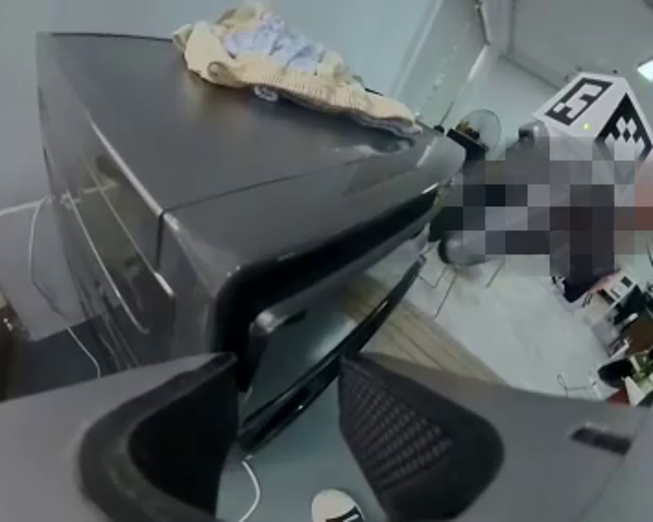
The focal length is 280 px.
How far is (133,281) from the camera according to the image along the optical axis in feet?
0.381

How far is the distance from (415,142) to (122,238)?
12.58 inches

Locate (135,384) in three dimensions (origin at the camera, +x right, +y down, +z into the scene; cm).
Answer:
(-5.0, 3.5, 6.3)

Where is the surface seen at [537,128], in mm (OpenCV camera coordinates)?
(183, -105, 194)

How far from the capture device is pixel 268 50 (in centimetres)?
22.3

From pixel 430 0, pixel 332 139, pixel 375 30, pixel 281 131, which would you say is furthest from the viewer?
pixel 430 0

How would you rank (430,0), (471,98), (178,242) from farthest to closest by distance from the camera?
(471,98) > (430,0) > (178,242)

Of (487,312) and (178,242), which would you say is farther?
(487,312)

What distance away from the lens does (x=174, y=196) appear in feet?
0.280

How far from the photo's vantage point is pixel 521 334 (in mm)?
2347

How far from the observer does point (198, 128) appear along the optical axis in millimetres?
130

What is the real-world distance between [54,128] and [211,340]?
0.276 meters

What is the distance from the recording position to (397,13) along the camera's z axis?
3.861ft

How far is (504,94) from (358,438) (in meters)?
5.699

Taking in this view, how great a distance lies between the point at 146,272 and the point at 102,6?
0.719m

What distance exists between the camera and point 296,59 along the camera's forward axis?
231 mm

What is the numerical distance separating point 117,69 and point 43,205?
49.2cm

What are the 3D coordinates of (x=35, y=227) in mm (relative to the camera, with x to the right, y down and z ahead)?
(-618, -49, 405)

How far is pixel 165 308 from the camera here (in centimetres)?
10.7

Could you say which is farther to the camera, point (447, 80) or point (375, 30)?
point (447, 80)

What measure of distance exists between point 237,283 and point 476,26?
465.0 cm

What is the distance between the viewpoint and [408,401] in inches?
2.78

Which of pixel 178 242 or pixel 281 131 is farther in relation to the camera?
pixel 281 131
